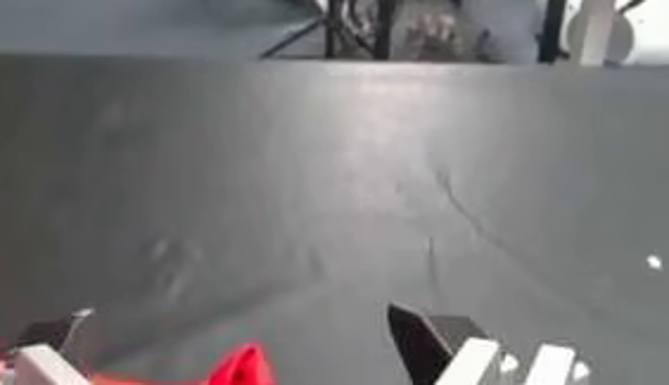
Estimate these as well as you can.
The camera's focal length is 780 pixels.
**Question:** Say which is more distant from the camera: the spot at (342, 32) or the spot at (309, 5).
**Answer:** the spot at (309, 5)

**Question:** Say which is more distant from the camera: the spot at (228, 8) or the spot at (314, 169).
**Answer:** the spot at (228, 8)

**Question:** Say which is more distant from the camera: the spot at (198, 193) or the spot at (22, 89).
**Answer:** the spot at (22, 89)

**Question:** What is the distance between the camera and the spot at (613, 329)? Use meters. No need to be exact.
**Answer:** approx. 0.37m

